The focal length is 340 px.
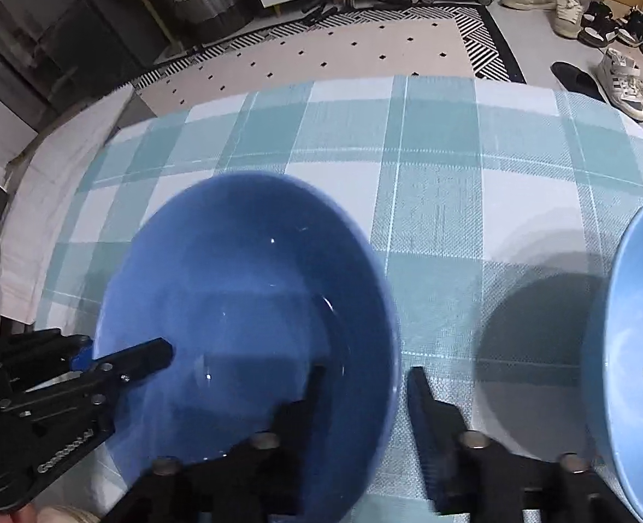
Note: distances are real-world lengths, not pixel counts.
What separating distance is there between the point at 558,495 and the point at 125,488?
30.9 cm

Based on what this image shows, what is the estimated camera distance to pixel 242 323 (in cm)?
20.2

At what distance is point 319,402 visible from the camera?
0.097m

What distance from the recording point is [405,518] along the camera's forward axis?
5.85 inches

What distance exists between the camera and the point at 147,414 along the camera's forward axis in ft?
0.522

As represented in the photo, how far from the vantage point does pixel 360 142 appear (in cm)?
25.3

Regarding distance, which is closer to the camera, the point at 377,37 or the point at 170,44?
the point at 377,37

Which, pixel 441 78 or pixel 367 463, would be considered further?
pixel 441 78

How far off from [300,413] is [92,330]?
11.32 inches

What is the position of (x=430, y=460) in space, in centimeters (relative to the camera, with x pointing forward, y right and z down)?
(7.2, 2.7, 5.1)

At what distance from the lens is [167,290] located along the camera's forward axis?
188 mm

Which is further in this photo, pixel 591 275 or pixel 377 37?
pixel 377 37

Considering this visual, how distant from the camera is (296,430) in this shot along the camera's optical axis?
0.276ft

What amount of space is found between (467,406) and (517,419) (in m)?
0.032

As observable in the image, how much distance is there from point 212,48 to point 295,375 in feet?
5.366

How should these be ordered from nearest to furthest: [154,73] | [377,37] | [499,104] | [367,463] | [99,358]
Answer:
1. [367,463]
2. [99,358]
3. [499,104]
4. [377,37]
5. [154,73]

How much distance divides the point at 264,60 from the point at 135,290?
3.995 feet

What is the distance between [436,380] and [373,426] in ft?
0.240

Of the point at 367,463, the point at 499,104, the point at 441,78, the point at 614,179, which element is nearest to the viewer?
the point at 367,463

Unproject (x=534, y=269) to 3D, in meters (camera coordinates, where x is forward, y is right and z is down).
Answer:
(0.181, 0.133, 0.003)

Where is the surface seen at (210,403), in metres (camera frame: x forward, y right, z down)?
(0.188, -0.072, 0.086)

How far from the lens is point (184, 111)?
347mm

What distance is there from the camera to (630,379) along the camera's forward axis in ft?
0.438
